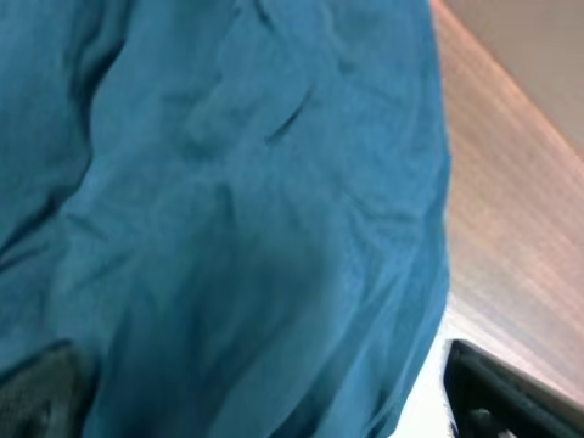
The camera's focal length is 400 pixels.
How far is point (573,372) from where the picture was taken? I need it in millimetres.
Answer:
458mm
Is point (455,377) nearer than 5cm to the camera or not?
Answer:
No
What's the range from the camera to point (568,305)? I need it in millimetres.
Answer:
459mm
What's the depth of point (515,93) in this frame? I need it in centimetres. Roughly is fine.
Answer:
43cm
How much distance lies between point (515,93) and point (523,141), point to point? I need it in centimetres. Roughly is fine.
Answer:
5cm
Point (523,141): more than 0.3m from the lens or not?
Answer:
Yes
